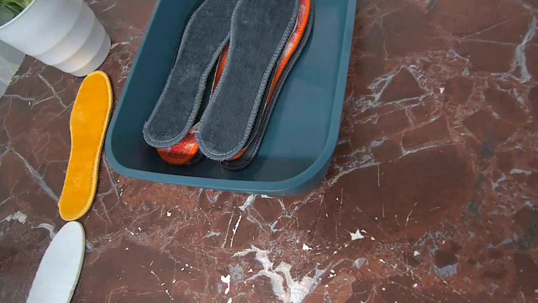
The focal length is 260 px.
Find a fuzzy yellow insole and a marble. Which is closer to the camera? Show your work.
Fuzzy yellow insole: pixel (92, 106), depth: about 41.2 cm
Marble: pixel (450, 220), depth: about 22.9 cm
Comparison: 22.9 < 41.2
Closer: marble
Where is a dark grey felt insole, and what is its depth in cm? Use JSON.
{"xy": [172, 117], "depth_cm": 30.2}
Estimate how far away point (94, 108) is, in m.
0.408
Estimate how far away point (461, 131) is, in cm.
25.1
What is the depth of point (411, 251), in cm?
23.0
